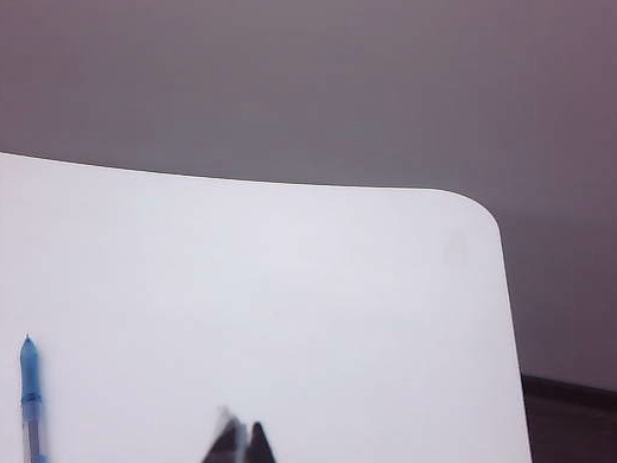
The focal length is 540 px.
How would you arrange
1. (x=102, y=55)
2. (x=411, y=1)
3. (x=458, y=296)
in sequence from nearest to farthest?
(x=458, y=296) < (x=411, y=1) < (x=102, y=55)

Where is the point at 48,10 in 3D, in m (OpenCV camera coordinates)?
(-0.377, -0.321, 0.772)

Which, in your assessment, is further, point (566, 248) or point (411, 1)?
point (566, 248)

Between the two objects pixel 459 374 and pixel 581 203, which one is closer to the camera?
pixel 459 374

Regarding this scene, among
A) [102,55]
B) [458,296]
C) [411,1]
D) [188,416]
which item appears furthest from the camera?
[102,55]

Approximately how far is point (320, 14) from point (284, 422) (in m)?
0.56

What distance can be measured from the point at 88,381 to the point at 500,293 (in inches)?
10.85

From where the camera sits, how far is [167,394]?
31.7 cm

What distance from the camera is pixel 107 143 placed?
2.993ft

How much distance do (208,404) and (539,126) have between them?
620mm

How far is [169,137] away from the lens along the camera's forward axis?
87.7 cm

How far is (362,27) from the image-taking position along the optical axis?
2.301 ft

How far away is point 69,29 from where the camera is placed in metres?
0.79

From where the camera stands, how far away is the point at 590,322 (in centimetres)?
96.4

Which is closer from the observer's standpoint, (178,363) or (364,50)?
(178,363)

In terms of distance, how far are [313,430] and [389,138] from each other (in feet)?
1.86

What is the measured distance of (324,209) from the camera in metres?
0.46

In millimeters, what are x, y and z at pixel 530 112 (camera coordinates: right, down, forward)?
(299, -161, 734)

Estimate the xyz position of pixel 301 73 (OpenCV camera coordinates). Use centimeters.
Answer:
(-0.9, -22.4, 75.9)

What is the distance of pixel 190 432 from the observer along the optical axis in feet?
0.98

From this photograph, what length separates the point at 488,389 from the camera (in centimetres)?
32.3

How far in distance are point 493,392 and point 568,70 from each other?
52.2cm

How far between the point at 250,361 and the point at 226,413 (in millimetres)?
38
